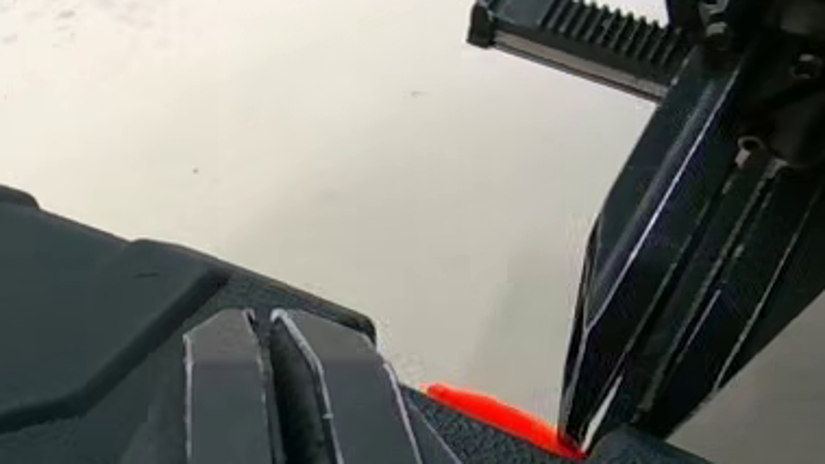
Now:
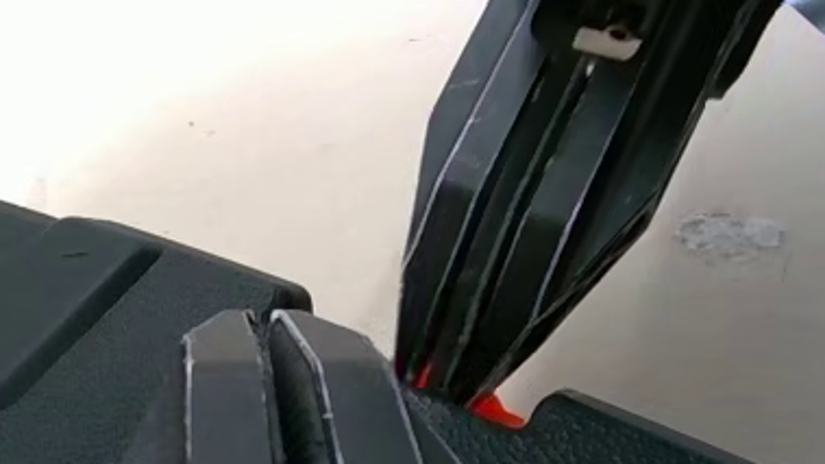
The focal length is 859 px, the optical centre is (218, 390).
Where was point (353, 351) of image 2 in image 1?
on the gripper
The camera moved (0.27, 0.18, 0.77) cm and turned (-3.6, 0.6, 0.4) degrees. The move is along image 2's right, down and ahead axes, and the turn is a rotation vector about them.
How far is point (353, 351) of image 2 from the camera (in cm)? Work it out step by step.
In image 1: it moves with the camera, so can't triangulate
Depth ≈ 7.9 cm
